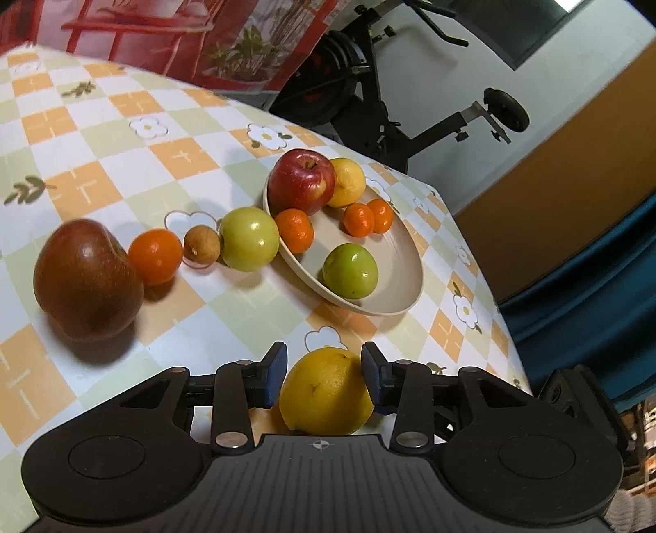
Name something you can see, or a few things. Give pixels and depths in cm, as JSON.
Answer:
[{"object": "plate", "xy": [404, 262], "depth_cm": 34.8}]

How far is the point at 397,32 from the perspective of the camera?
109.0 cm

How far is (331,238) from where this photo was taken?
308mm

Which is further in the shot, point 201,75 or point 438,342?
point 201,75

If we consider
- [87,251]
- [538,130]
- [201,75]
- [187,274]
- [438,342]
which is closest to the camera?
[87,251]

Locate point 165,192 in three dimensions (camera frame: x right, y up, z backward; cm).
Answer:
(-13.0, 7.1, -22.6)

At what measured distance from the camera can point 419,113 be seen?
4.038 ft

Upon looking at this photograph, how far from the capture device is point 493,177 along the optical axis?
46.82 inches

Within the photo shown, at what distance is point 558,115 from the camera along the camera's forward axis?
885mm

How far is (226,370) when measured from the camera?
0.326 ft

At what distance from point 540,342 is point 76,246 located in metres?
0.868

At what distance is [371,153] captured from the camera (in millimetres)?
1181

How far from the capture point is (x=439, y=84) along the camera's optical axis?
112.2 cm

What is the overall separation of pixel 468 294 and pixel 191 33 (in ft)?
3.057

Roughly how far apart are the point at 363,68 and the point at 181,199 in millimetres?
1136

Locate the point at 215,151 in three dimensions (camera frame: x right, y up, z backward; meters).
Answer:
(-0.110, 0.132, -0.288)

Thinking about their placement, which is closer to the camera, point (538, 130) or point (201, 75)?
point (201, 75)

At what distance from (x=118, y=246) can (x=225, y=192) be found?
144 mm
